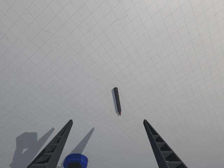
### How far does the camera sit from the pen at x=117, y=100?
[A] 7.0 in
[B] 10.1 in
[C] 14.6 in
B

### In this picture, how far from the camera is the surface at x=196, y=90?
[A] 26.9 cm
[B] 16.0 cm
A

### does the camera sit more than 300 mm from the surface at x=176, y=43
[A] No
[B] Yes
A

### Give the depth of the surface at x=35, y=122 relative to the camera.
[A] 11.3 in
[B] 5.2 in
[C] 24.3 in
A

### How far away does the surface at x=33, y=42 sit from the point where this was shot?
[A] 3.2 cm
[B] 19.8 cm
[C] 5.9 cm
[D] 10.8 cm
B

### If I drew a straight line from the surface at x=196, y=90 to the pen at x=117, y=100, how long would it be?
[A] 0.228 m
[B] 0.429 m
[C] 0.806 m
A

